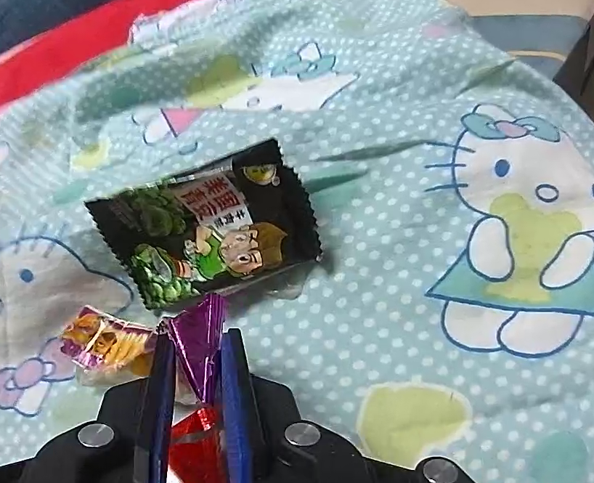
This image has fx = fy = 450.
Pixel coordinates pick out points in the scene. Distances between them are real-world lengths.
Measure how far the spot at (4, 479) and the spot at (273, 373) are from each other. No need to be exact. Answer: 10cm
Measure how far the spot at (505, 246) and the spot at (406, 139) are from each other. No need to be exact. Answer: 6cm
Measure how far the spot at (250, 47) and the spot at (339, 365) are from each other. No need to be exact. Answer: 20cm
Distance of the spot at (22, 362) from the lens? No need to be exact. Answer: 16cm
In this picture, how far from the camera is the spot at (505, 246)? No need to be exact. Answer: 15cm
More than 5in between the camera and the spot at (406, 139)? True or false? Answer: true
